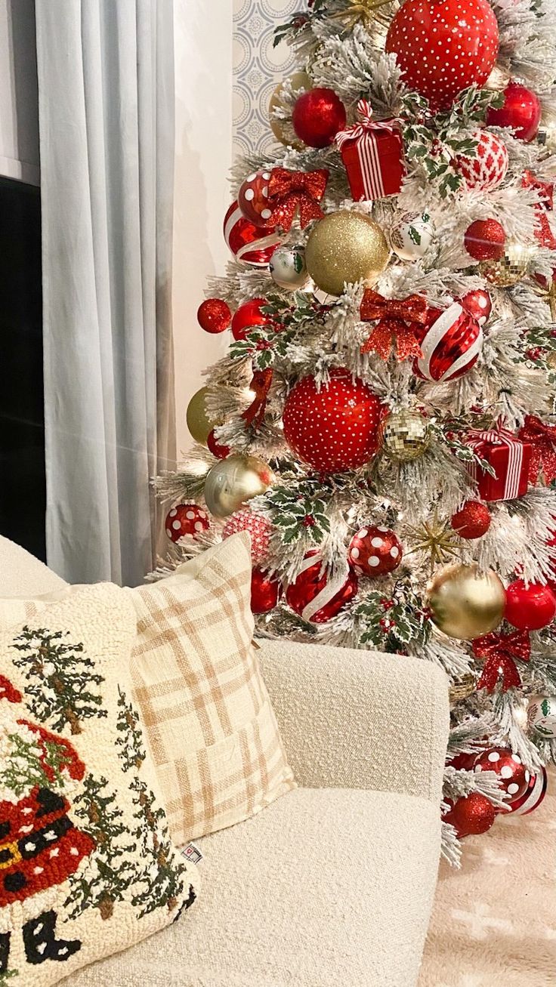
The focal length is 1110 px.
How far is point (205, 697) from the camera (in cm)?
162.1
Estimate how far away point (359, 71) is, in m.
2.06
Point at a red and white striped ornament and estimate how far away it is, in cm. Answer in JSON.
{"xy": [447, 343], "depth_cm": 199.2}
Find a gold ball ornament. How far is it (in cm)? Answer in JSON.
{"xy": [346, 251], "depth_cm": 202.2}
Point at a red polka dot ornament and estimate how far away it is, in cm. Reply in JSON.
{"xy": [332, 423], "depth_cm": 206.6}
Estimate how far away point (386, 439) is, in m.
2.06
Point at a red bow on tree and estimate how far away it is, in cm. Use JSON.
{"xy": [393, 324], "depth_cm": 205.0}
